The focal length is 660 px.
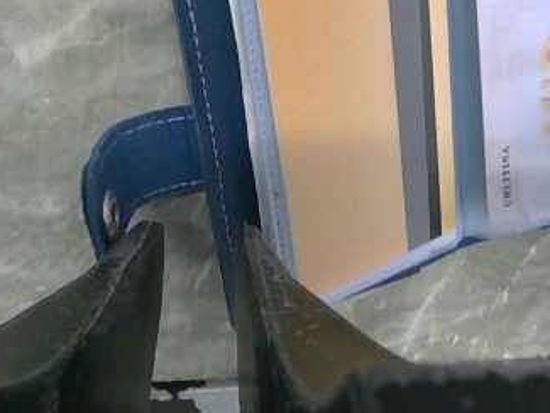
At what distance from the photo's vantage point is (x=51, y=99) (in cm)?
15.6

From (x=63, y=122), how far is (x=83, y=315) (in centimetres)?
8.0

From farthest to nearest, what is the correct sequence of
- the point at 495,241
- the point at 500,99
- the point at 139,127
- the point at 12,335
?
the point at 495,241 → the point at 500,99 → the point at 139,127 → the point at 12,335

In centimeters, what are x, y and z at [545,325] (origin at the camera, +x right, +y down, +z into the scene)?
(9.0, 3.9, 23.1)

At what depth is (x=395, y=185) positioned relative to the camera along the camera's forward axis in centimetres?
17.2

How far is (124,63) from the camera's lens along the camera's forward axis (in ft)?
0.52

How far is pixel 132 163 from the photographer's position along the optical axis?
148mm

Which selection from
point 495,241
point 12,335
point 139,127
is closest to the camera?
point 12,335

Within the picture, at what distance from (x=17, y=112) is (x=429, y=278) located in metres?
0.13

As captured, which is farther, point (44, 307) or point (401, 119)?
point (401, 119)

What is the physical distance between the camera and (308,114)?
0.501 ft

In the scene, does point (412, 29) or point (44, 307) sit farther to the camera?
point (412, 29)

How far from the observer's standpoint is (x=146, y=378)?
0.14m

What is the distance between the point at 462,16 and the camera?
164 mm

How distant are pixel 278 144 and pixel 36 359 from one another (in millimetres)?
88

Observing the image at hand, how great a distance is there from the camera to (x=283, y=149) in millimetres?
153

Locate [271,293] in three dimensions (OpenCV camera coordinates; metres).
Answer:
(-0.001, 0.013, 0.101)

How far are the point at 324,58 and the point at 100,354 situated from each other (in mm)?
88

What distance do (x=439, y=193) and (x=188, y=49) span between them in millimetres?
80

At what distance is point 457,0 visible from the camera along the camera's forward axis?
16.2 cm

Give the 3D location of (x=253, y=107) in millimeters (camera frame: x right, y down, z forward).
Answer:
(-5, -22, 147)

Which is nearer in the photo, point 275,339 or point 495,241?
point 275,339
